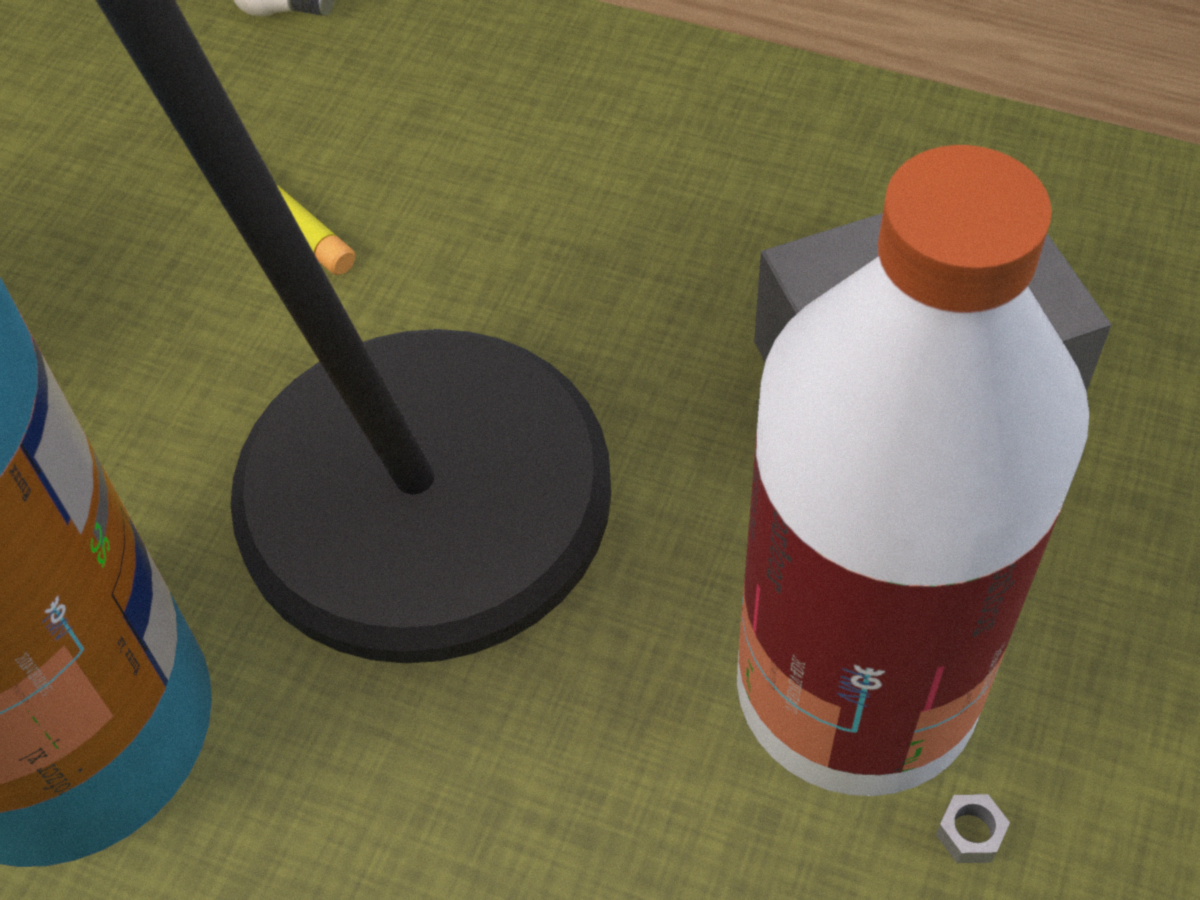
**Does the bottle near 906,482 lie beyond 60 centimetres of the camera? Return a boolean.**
False

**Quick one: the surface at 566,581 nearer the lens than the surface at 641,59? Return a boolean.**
True

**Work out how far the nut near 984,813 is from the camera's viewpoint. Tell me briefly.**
About 43.3 centimetres.

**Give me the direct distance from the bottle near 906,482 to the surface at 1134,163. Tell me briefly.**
Approximately 29.9 centimetres.

